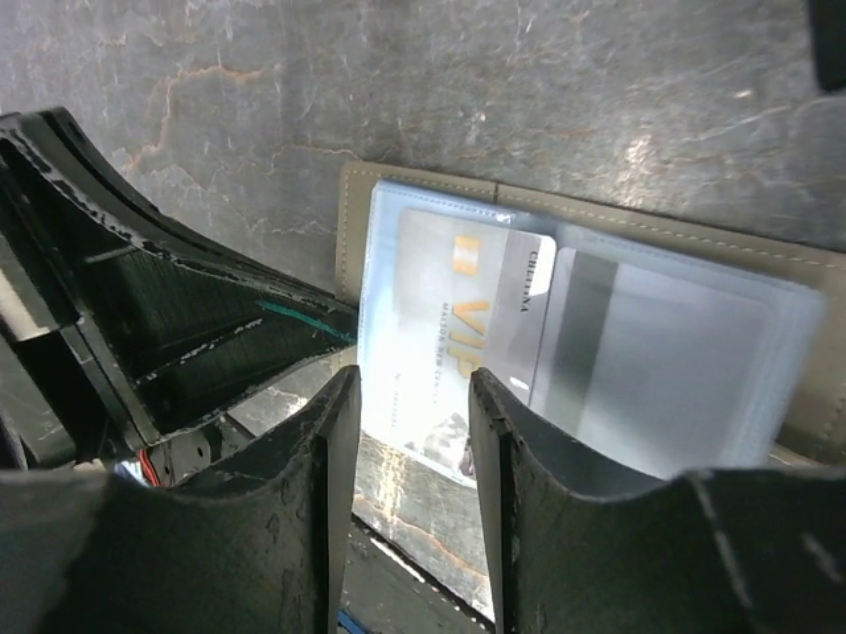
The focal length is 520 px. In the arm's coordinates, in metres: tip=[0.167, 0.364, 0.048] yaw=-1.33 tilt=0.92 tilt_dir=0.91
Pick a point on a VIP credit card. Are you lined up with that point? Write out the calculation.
VIP credit card: pixel (471, 280)
Going straight down, the gripper lands at: (465, 358)
Error right in the image ~ 0.002 m
Error up in the image ~ 0.026 m
Image right, in the arm's axes = (cos(yaw), sin(yaw)) = (cos(-1.33), sin(-1.33)) = (0.238, -0.971)
Image up, in the arm's axes = (-sin(yaw), cos(yaw)) = (0.971, 0.238)
Move = error right * image right + error up * image up = 0.002 * (0.238, -0.971) + 0.026 * (0.971, 0.238) = (0.026, 0.004) m
Target = tip + move = (0.167, 0.364) + (0.026, 0.004) = (0.193, 0.368) m
Distance to move = sqrt(0.026**2 + 0.004**2) = 0.026 m
Lined up (within 0.02 m)? 0.026 >= 0.02, so no
